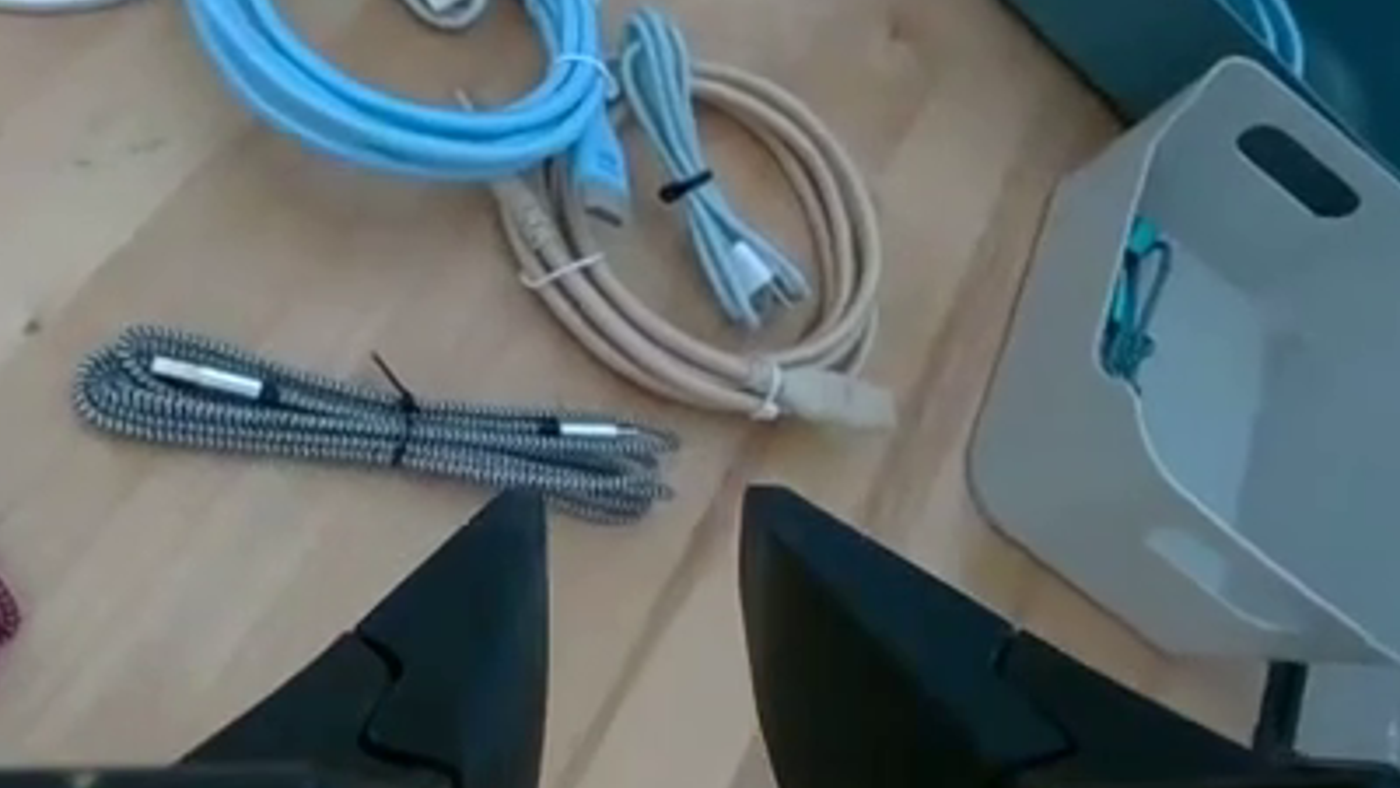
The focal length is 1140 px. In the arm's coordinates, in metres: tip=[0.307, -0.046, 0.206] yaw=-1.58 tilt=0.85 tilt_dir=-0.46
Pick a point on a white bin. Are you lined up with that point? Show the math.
White bin: pixel (1289, 523)
Going straight down, the gripper lands at: (213, 692)
Gap right in the image ≈ 0.389 m
Gap up in the image ≈ 0.069 m
Image right, in the arm's axes = (cos(yaw), sin(yaw)) = (cos(-1.58), sin(-1.58)) = (-0.009, -1.000)
Image up, in the arm's axes = (-sin(yaw), cos(yaw)) = (1.000, -0.009)
Move = gap right × image right + gap up × image up = 0.389 × (-0.009, -1.000) + 0.069 × (1.000, -0.009) = (0.065, -0.390) m
New position = tip + move = (0.307, -0.046) + (0.065, -0.390) = (0.372, -0.436) m
Distance to move = √(0.065² + (-0.390)²) = 0.395 m
Lined up (within 0.02 m)? 0.395 ≥ 0.02, so no
